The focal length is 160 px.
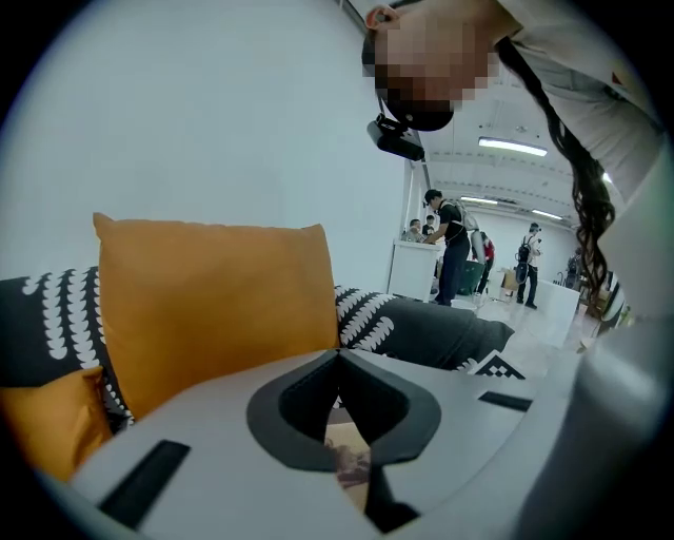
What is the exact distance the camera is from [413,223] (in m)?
2.78

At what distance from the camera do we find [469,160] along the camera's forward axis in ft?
7.69

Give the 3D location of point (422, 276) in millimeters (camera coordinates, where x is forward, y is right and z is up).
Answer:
(1591, 934, -74)

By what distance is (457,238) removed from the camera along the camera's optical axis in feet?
5.53

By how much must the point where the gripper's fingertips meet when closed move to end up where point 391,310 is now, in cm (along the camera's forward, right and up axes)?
(28.6, 13.5, -5.3)

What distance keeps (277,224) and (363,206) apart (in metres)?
0.69

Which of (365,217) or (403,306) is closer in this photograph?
(403,306)

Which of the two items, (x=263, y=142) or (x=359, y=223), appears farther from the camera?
(x=359, y=223)

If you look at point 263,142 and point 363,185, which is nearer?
point 263,142

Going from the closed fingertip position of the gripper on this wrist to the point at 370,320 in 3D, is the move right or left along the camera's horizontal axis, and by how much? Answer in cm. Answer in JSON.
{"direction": "right", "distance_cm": 8.2}

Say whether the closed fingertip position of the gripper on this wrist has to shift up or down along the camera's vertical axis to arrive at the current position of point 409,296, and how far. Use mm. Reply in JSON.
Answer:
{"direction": "down", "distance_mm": 252}

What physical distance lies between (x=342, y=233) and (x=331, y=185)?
274mm

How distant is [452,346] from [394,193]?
1584mm

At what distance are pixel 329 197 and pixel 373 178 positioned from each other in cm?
58.0

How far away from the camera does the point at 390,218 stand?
1.49 metres

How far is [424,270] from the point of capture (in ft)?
5.15

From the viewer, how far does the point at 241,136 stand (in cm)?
36.0

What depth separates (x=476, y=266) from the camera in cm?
243.7

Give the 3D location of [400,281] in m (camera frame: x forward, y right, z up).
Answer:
(1.730, 0.732, -0.126)

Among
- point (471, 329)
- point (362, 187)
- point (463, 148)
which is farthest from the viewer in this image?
point (463, 148)

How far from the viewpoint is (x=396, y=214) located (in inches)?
64.24

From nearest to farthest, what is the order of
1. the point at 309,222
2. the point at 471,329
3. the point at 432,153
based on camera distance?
the point at 471,329 → the point at 309,222 → the point at 432,153

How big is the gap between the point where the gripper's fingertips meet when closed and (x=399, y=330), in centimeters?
30.6

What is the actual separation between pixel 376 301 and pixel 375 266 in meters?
0.96

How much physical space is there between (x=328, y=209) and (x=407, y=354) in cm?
69.6

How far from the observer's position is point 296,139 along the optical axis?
523mm

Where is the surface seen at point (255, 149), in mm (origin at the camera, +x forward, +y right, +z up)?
(409, -261, 391)
